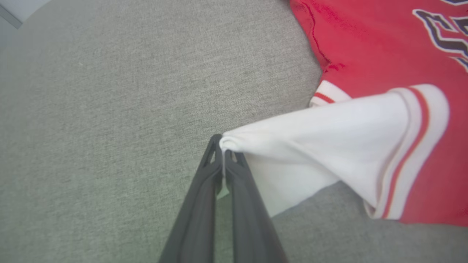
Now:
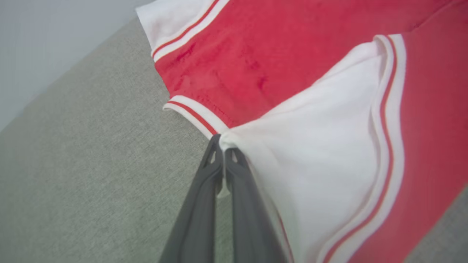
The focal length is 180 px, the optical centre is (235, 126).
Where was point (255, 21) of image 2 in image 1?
out of view
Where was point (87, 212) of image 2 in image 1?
[136, 33]
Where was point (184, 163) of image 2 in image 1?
[234, 19]
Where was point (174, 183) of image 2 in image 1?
[220, 30]
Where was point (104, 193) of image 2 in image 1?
[157, 24]
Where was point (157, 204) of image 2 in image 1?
[199, 39]
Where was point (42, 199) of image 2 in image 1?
[100, 22]
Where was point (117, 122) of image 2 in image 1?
out of view
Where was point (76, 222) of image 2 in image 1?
[124, 38]
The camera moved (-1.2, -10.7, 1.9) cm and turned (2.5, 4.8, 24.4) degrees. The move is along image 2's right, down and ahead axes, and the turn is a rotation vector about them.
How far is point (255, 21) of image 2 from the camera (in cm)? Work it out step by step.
In image 1: out of view, so can't triangulate
Depth by eye ≈ 17.9 cm
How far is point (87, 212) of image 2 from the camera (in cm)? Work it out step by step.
In image 1: (136, 33)
Lens distortion: too large to triangulate
Depth by eye ≈ 14.7 cm
